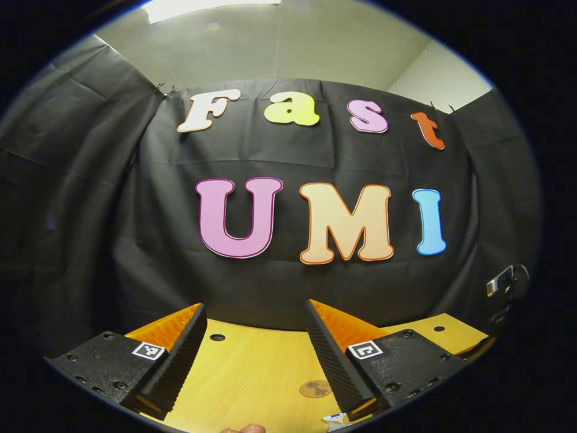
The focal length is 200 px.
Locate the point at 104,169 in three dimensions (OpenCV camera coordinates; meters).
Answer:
(-0.683, -0.216, 0.457)

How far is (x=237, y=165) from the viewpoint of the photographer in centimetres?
64.5

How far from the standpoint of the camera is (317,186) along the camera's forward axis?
2.058 ft

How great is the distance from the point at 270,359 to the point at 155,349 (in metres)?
0.523

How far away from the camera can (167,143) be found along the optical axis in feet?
2.157

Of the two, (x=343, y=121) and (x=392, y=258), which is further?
(x=343, y=121)

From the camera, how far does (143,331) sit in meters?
0.067

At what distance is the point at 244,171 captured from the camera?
63.9 centimetres

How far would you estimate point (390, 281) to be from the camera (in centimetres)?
59.4

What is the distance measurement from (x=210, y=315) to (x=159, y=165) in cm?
71.4

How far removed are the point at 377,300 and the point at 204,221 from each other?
2.297ft

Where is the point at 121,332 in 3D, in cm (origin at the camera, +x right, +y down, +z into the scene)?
(-70.8, 59.6, 44.5)

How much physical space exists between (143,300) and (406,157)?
1.238 m

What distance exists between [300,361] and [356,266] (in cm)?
39.0

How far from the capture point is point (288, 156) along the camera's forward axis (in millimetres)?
660

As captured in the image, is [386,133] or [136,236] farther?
[386,133]

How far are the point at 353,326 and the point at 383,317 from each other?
26.73 inches

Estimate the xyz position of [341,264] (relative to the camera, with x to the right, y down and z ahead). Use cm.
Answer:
(18.0, 17.9, 61.2)

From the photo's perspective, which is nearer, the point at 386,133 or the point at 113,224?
the point at 113,224

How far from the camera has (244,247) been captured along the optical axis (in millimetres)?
604

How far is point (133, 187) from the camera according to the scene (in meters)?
0.594
